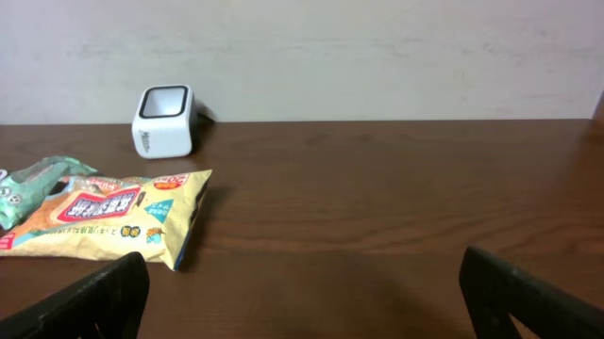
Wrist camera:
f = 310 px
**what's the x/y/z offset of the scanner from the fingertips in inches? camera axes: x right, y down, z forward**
(-8.3, -4.2, 14.8)

